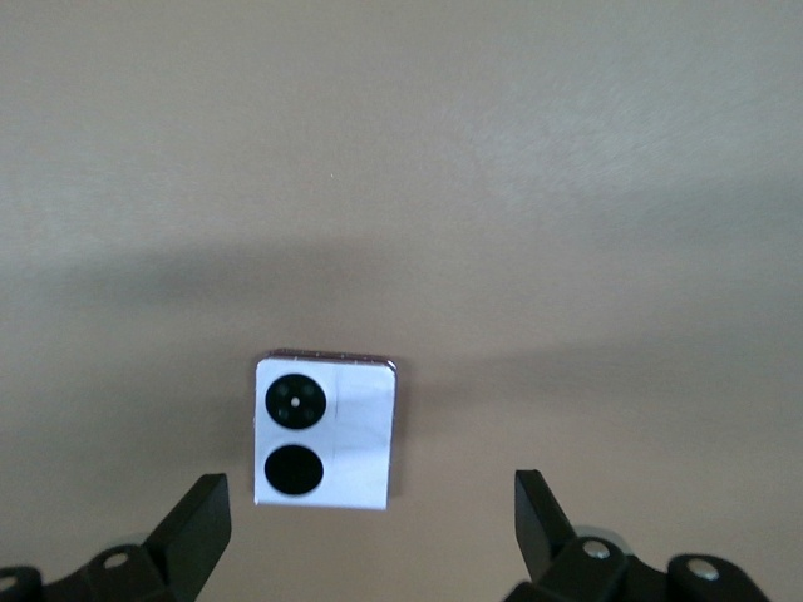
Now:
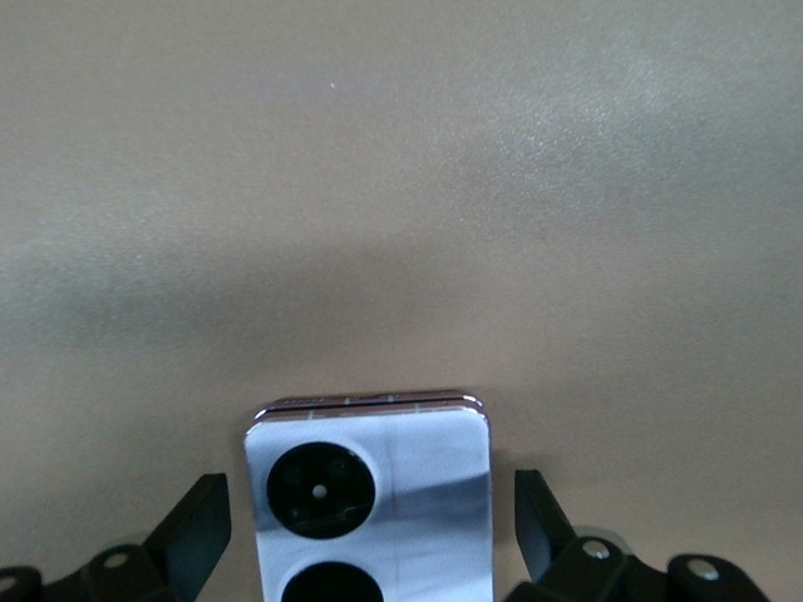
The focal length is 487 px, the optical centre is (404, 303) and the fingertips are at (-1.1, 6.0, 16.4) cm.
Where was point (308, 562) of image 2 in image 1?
[283, 443]
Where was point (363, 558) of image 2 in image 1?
[315, 445]
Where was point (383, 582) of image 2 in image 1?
[324, 461]
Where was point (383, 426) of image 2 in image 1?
[335, 369]
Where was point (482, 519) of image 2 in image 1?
[385, 430]
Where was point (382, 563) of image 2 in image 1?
[325, 449]
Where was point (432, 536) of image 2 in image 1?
[355, 436]
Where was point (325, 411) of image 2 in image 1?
[304, 358]
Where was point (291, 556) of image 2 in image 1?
[274, 438]
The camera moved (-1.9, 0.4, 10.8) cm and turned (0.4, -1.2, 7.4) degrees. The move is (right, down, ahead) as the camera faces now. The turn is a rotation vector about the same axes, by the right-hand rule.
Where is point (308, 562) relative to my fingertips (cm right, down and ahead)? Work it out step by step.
Match in image 1: (283, 443)
Lens distortion: small
Without the rotation = (283, 443) rotated by (-0.4, 1.2, -7.4) degrees = (313, 460)
Shift in y = 460 - 562 = -102 px
Pixels from centre = 460 - 303 = 157 px
Depth = (focal length · move down - pixels from centre · move ahead) / shift = (487 · 0.4 - 157 · 10.8) / (-102) = (194.8 - 1695.6) / (-102) = -1500.8 / (-102) = 14.7 cm
Right of the camera = (x - centre x) · depth / focal length = (308 - 404) · 14.7 / 487 = -2.9 cm
Down from the camera = (y - centre y) · depth / focal length = (562 - 303) · 14.7 / 487 = 7.8 cm
From the fingertips = (right, down, depth) - fingertips = (-2.9, 7.8, 14.7) - (-1.1, 6.0, 16.4) = (-1.8, 1.8, -1.7) cm
Would closing now pinch that exact spot? maybe
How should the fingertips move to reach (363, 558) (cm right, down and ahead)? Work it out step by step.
Match in image 1: (315, 445)
Lens distortion: small
Without the rotation = (315, 445) rotated by (-0.4, 1.2, -7.4) degrees = (344, 458)
Shift in y = 458 - 558 = -100 px
Pixels from centre = 458 - 303 = 155 px
Depth = (focal length · move down - pixels from centre · move ahead) / shift = (487 · 0.4 - 155 · 10.8) / (-100) = (194.8 - 1674) / (-100) = -1479.2 / (-100) = 14.8 cm
Right of the camera = (x - centre x) · depth / focal length = (363 - 404) · 14.8 / 487 = -1.2 cm
Down from the camera = (y - centre y) · depth / focal length = (558 - 303) · 14.8 / 487 = 7.7 cm
From the fingertips = (right, down, depth) - fingertips = (-1.2, 7.7, 14.8) - (-1.1, 6.0, 16.4) = (-0.1, 1.7, -1.6) cm
Would closing now pinch that exact spot? maybe
